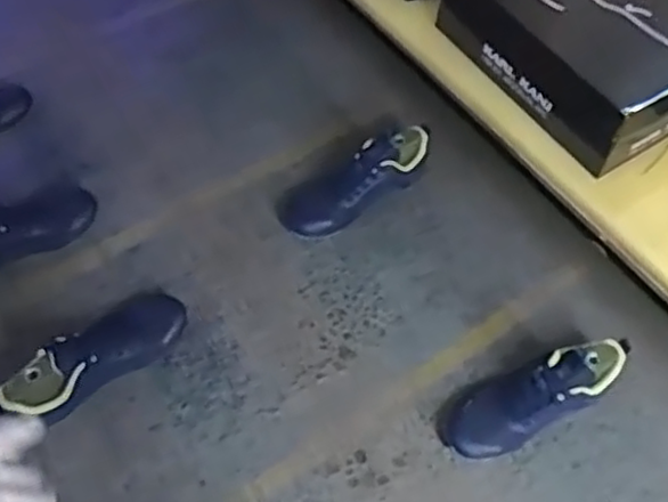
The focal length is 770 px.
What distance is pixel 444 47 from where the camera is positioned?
3.661 ft

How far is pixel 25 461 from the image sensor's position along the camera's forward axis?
0.803m

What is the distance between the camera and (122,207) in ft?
3.268

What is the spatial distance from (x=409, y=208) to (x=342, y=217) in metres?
0.097

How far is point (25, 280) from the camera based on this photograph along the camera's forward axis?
3.050ft

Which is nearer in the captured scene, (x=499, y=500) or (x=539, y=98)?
(x=499, y=500)

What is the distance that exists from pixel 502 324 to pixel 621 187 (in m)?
0.245

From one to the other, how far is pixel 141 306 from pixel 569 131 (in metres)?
0.584

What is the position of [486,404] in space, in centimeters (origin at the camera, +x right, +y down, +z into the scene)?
(16.4, 16.5, 82.3)

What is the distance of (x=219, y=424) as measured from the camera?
0.842 m

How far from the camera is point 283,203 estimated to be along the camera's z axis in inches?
38.19

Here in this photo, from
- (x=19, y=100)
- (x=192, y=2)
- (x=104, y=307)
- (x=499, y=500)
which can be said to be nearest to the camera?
(x=499, y=500)

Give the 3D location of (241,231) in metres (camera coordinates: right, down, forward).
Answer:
(-0.114, -0.025, 0.954)

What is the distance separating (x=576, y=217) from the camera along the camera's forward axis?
0.995 meters

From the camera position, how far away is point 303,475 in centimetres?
81.4

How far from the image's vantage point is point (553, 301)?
0.930m

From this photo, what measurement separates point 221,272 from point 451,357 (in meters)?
0.293

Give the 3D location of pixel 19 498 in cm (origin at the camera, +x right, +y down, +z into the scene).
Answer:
(-29.2, 23.0, 73.1)

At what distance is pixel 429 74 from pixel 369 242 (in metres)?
0.315

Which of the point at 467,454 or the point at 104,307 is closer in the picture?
the point at 467,454

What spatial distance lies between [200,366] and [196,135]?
386 mm

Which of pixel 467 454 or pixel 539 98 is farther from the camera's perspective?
pixel 539 98

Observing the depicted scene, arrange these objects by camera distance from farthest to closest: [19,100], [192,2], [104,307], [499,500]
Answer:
[192,2]
[19,100]
[104,307]
[499,500]
